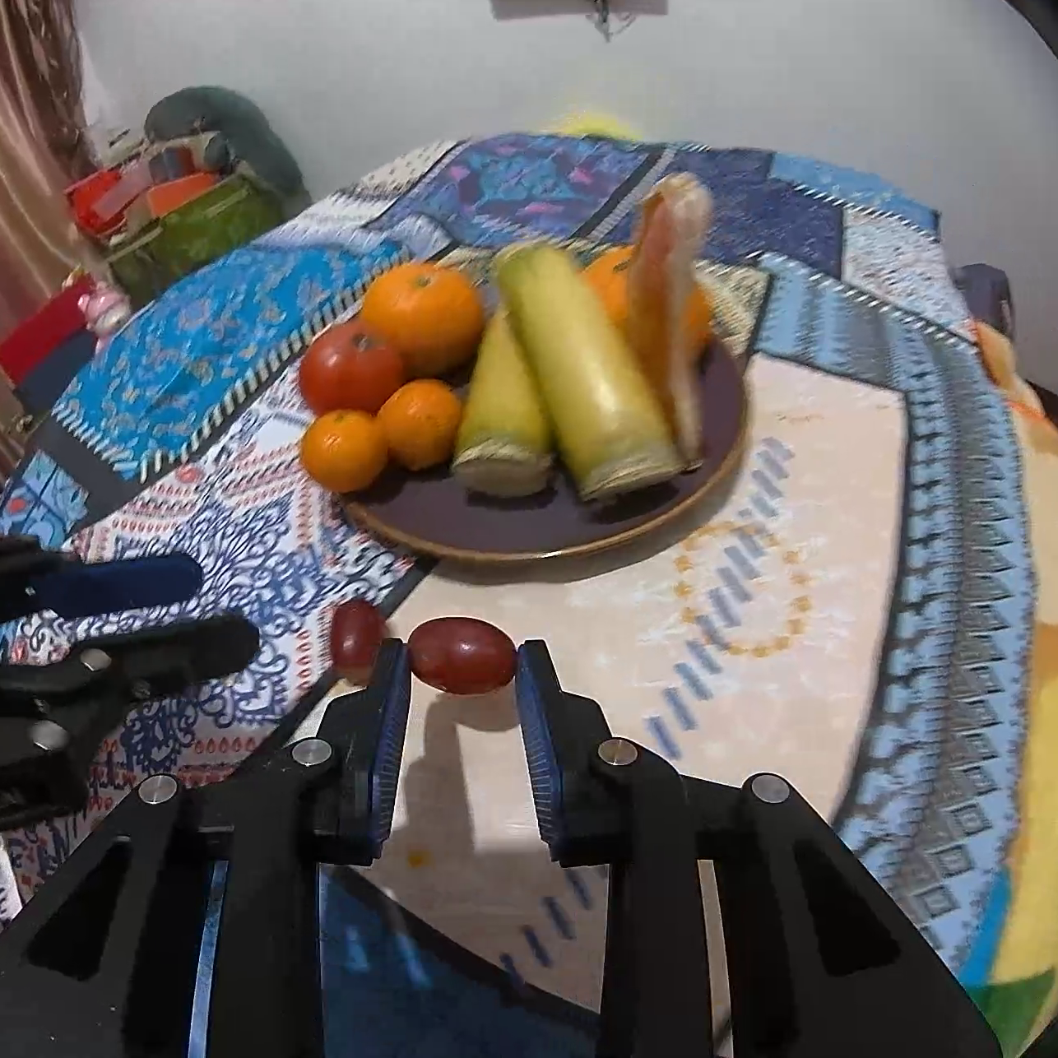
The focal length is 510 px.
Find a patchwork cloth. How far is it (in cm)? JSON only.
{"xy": [890, 618], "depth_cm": 13.2}
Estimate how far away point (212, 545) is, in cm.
21.4
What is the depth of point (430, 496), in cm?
20.2
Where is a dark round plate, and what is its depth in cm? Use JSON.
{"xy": [429, 513], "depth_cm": 19.4}
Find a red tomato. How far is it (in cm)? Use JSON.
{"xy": [346, 368], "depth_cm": 19.7}
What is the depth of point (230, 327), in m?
0.313
